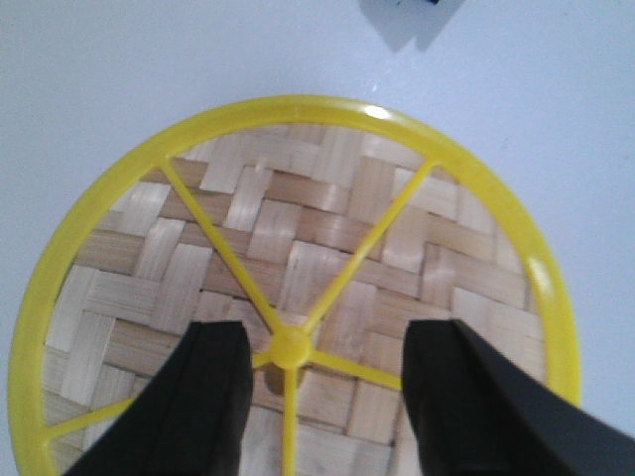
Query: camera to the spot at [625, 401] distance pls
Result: around 12.3 inches
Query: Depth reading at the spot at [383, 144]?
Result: around 8.1 inches
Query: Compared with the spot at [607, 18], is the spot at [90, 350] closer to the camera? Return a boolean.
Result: true
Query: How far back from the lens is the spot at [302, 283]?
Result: around 7.0 inches
